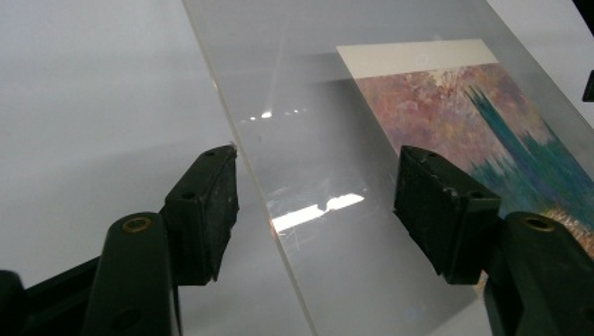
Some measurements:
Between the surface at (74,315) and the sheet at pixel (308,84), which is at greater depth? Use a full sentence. Between the surface at (74,315) and the sheet at pixel (308,84), the greater distance from the camera belongs to the sheet at pixel (308,84).
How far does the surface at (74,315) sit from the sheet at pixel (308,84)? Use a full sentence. The vector from the sheet at pixel (308,84) to the surface at (74,315) has a length of 148 mm.
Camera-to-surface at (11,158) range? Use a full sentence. The surface at (11,158) has a depth from the camera of 110 mm.
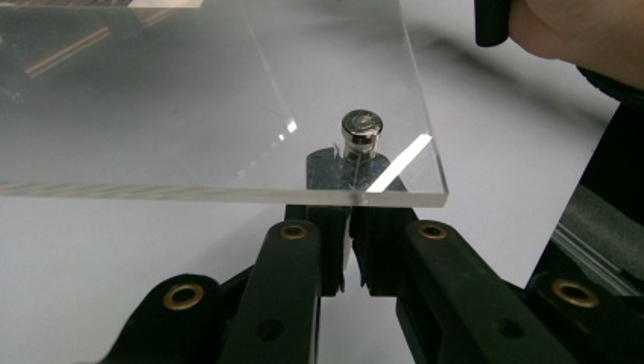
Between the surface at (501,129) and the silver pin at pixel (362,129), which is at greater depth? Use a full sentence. Between the surface at (501,129) and the silver pin at pixel (362,129), the greater distance from the camera belongs to the surface at (501,129).
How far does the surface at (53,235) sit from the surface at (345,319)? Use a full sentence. The vector from the surface at (345,319) to the surface at (53,235) has a length of 110 mm.
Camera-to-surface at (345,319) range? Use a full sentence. The surface at (345,319) has a depth from the camera of 125 mm.
